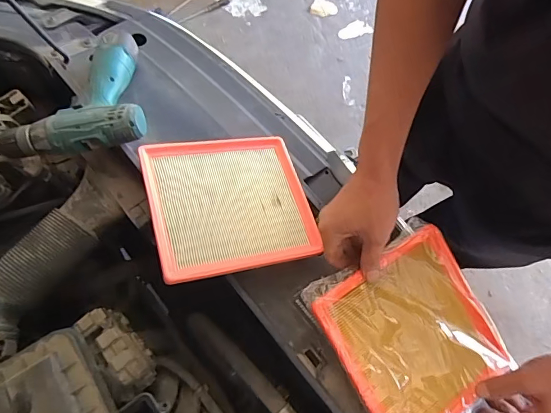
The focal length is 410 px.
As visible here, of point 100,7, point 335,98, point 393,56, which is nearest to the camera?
point 393,56

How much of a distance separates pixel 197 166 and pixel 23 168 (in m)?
0.243

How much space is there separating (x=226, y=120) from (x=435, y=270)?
38.6cm

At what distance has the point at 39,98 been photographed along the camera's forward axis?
828mm

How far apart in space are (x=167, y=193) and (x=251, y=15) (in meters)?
1.341

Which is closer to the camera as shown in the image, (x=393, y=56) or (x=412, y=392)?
(x=393, y=56)

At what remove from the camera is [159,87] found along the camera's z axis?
0.658m

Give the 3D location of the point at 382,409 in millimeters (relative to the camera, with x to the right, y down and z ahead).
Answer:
(121, 229, 453)

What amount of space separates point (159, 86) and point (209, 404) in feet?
1.634

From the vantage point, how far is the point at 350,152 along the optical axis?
143.2 centimetres

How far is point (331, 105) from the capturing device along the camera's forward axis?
151.9cm

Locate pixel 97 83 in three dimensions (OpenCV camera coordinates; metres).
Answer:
(-0.244, -0.168, 0.571)

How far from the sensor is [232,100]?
67.8 centimetres

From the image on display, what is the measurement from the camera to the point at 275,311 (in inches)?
20.67

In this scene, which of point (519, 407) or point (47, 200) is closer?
point (519, 407)

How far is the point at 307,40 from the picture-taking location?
1627mm

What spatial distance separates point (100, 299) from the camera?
79.9 cm

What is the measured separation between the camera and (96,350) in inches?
20.89

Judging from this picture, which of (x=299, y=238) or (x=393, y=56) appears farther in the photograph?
(x=299, y=238)

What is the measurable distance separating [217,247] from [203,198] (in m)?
0.074

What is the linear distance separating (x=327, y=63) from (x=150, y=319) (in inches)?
45.79

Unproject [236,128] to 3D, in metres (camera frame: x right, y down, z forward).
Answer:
(-0.062, -0.125, 0.655)

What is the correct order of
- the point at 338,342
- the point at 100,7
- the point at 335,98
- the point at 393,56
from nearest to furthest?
the point at 393,56, the point at 338,342, the point at 100,7, the point at 335,98
